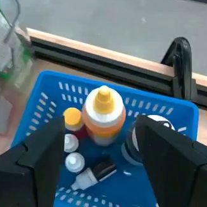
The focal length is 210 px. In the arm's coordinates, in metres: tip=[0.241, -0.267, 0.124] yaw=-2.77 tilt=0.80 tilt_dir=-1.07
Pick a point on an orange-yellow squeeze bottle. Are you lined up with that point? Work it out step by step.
Orange-yellow squeeze bottle: pixel (103, 113)
Where the gripper would land if lowered straight down: (110, 157)
Offset right in the image: about -0.002 m
Offset up in the image: about 0.020 m
Image right, in the arm's axes = (cos(yaw), sin(yaw)) = (cos(-2.77), sin(-2.77)) = (-0.932, -0.363)
Image up, in the arm's axes = (-sin(yaw), cos(yaw)) = (0.363, -0.932)
Move = offset right * image right + offset up * image up = -0.002 * (-0.932, -0.363) + 0.020 * (0.363, -0.932) = (0.009, -0.018) m
New position = tip + move = (0.241, -0.267) + (0.009, -0.018) = (0.250, -0.285) m
Distance to move = sqrt(0.009^2 + (-0.018)^2) = 0.02012 m
Lined up (within 0.02 m)? 0.02012 >= 0.02, so no
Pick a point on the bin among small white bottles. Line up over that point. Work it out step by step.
Bin among small white bottles: pixel (71, 152)
Where the gripper would land if lowered straight down: (110, 157)
Offset right in the image: about -0.040 m
Offset up in the image: about 0.004 m
Image right, in the arm's axes = (cos(yaw), sin(yaw)) = (cos(-2.77), sin(-2.77)) = (-0.932, -0.363)
Image up, in the arm's axes = (-sin(yaw), cos(yaw)) = (0.363, -0.932)
Move = offset right * image right + offset up * image up = -0.040 * (-0.932, -0.363) + 0.004 * (0.363, -0.932) = (0.039, 0.011) m
New position = tip + move = (0.241, -0.267) + (0.039, 0.011) = (0.280, -0.256) m
Distance to move = sqrt(0.039^2 + 0.011^2) = 0.041 m
Lined up to begin with (within 0.02 m)? 0.041 >= 0.02, so no
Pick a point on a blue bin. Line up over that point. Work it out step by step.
Blue bin: pixel (42, 92)
Where the gripper would land if lowered straight down: (110, 157)
Offset right in the image: about -0.066 m
Offset up in the image: about 0.060 m
Image right, in the arm's axes = (cos(yaw), sin(yaw)) = (cos(-2.77), sin(-2.77)) = (-0.932, -0.363)
Image up, in the arm's axes = (-sin(yaw), cos(yaw)) = (0.363, -0.932)
Move = offset right * image right + offset up * image up = -0.066 * (-0.932, -0.363) + 0.060 * (0.363, -0.932) = (0.083, -0.032) m
New position = tip + move = (0.241, -0.267) + (0.083, -0.032) = (0.324, -0.299) m
Distance to move = sqrt(0.083^2 + (-0.032)^2) = 0.089 m
Lined up to begin with (within 0.02 m)? 0.089 >= 0.02, so no
